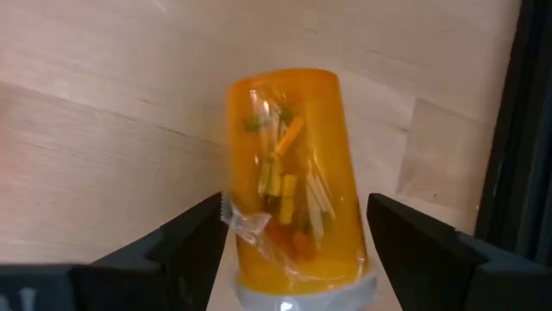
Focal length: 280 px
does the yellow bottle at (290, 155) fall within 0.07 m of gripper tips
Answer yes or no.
yes

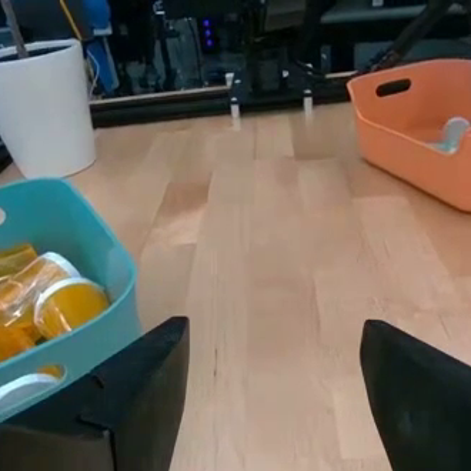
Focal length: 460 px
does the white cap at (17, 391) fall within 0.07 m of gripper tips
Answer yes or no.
no

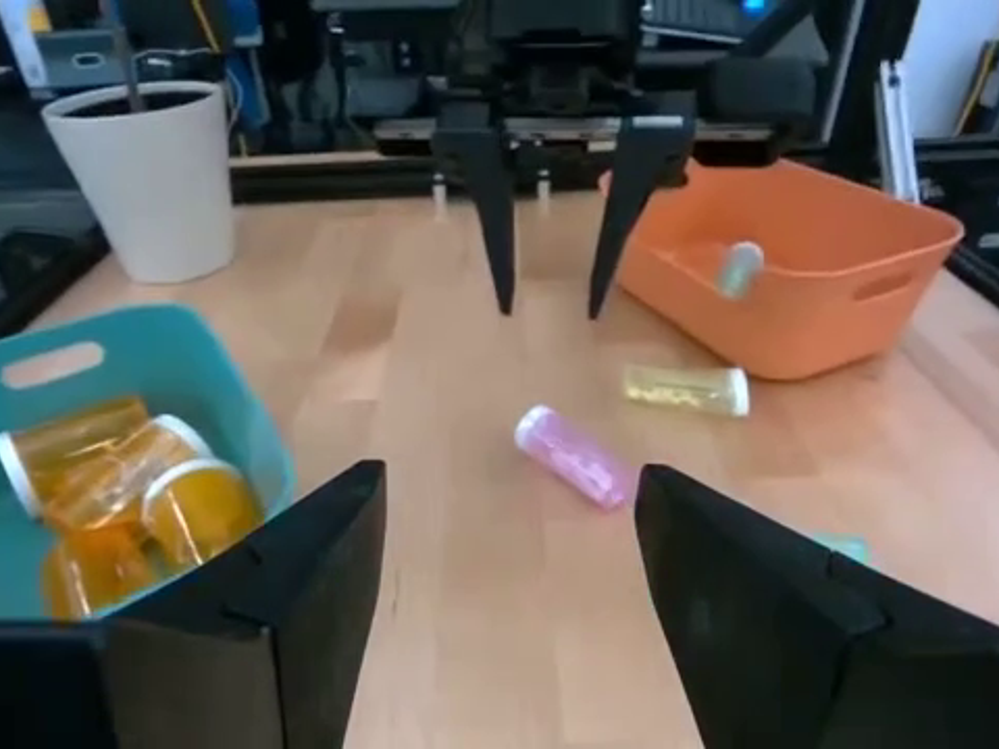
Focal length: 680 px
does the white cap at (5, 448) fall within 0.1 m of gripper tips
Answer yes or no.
no

